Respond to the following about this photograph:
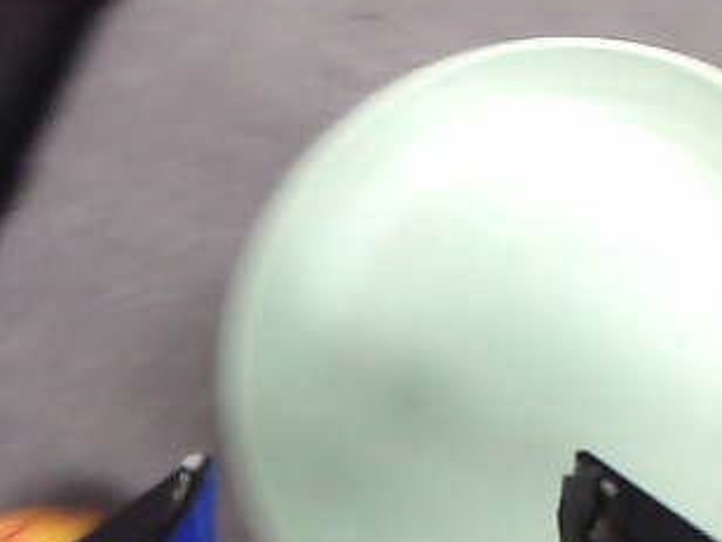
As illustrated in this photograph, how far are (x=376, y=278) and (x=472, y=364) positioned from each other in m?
0.048

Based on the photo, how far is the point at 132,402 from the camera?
0.398 metres

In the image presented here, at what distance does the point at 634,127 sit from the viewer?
0.347 metres

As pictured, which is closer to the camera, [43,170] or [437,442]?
[437,442]

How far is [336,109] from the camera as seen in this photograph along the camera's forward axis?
0.399 metres

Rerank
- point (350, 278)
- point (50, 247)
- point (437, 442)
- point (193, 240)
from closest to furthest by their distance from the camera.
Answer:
point (437, 442)
point (350, 278)
point (193, 240)
point (50, 247)

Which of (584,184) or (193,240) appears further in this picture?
(193,240)

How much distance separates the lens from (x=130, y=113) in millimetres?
439

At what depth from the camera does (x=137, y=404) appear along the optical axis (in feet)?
1.304

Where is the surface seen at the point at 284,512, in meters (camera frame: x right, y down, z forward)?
(-0.025, 0.079, 0.349)

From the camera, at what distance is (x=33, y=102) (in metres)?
0.445

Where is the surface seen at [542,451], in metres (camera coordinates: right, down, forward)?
(0.056, 0.056, 0.327)

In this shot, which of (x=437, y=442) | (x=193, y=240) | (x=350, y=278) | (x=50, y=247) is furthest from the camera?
(x=50, y=247)

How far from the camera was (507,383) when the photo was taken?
0.338 meters

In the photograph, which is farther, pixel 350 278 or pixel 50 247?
pixel 50 247

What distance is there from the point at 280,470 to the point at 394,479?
0.137ft

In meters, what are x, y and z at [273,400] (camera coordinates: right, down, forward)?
(-0.031, 0.045, 0.373)

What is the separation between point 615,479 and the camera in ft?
0.399

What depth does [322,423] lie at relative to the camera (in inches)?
14.29

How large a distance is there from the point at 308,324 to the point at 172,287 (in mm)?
63

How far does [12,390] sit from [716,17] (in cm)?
29.4

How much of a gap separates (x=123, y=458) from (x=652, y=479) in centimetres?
19.2

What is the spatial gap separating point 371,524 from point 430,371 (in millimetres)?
53
